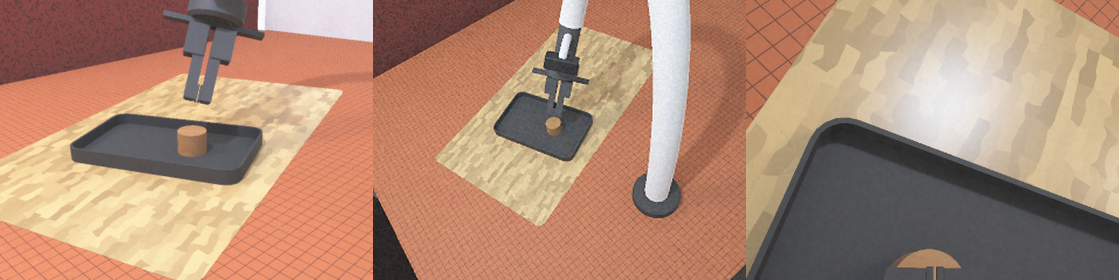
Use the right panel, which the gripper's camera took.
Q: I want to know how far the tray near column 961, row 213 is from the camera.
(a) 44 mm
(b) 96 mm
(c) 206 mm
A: c
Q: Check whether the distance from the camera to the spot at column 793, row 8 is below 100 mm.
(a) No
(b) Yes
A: a
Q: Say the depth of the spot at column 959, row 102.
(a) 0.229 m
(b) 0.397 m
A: a
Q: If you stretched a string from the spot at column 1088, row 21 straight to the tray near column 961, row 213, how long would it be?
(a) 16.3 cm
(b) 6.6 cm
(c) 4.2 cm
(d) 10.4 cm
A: a
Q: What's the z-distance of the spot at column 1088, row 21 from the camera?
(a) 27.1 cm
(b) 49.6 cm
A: a
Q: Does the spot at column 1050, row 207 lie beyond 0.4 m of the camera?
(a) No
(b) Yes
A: a
